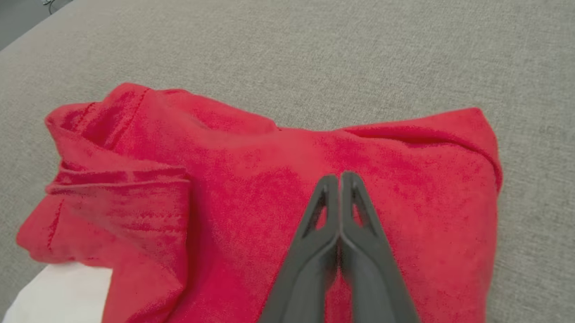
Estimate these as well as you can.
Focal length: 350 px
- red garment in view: Y.
